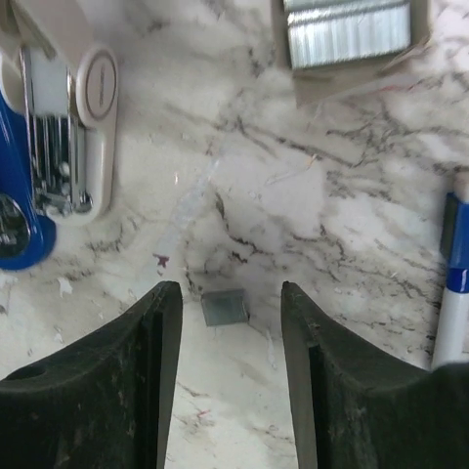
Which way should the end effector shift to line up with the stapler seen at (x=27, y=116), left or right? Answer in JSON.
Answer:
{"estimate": "left"}
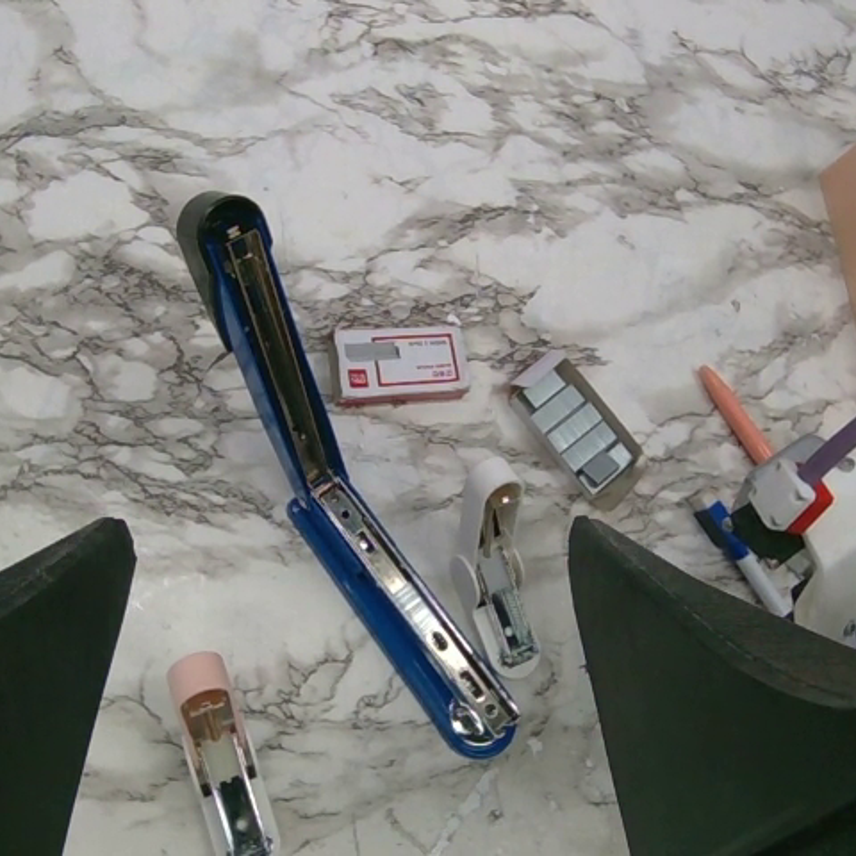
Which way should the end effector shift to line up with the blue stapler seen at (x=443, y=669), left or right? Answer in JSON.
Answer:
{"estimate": "right"}
